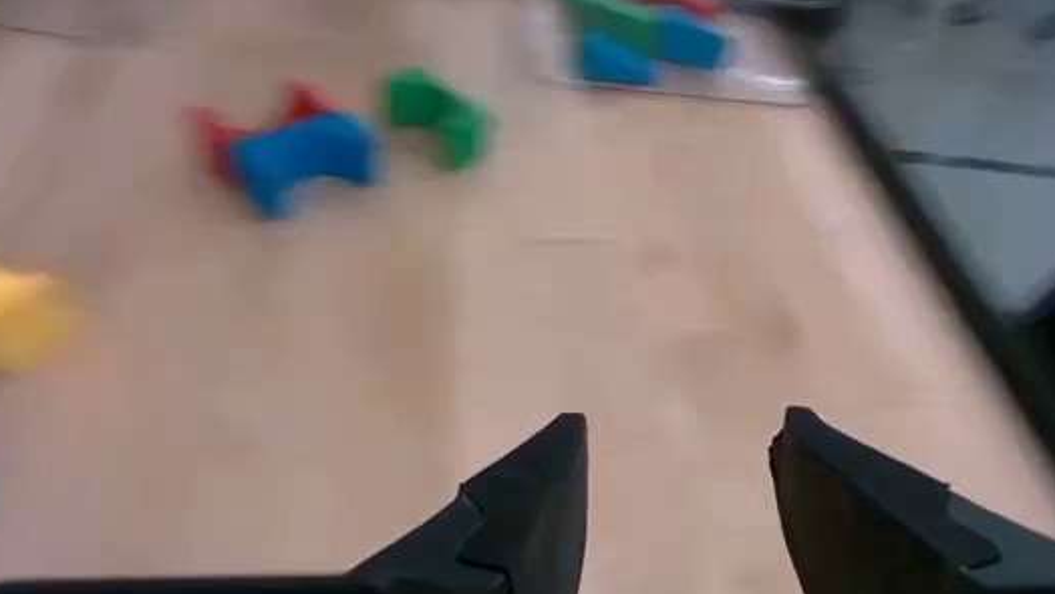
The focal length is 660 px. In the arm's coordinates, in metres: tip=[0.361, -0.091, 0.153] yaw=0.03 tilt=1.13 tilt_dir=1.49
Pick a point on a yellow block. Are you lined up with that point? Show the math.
Yellow block: pixel (23, 317)
Spot straight below the gripper: below the picture
Gap right in the picture ~ -0.210 m
Gap up in the picture ~ 0.106 m
Picture right, in the arm's axes = (cos(yaw), sin(yaw)) = (cos(0.03), sin(0.03)) = (1.000, 0.030)
Picture up, in the arm's axes = (-sin(yaw), cos(yaw)) = (-0.030, 1.000)
Move = gap right * picture right + gap up * picture up = -0.210 * (1.000, 0.030) + 0.106 * (-0.030, 1.000) = (-0.213, 0.100) m
Target = tip + move = (0.361, -0.091) + (-0.213, 0.100) = (0.148, 0.009) m
Distance to move = sqrt((-0.213)**2 + 0.100**2) = 0.235 m
Lined up (within 0.02 m)? 0.235 >= 0.02, so no
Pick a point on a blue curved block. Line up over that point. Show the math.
Blue curved block: pixel (319, 145)
Spot straight below the gripper: below the picture
Gap right in the picture ~ -0.141 m
Gap up in the picture ~ 0.231 m
Picture right, in the arm's axes = (cos(yaw), sin(yaw)) = (cos(0.03), sin(0.03)) = (1.000, 0.030)
Picture up, in the arm's axes = (-sin(yaw), cos(yaw)) = (-0.030, 1.000)
Move = gap right * picture right + gap up * picture up = -0.141 * (1.000, 0.030) + 0.231 * (-0.030, 1.000) = (-0.148, 0.227) m
Target = tip + move = (0.361, -0.091) + (-0.148, 0.227) = (0.213, 0.136) m
Distance to move = sqrt((-0.148)**2 + 0.227**2) = 0.271 m
Lined up already (within 0.02 m)? 0.271 >= 0.02, so no
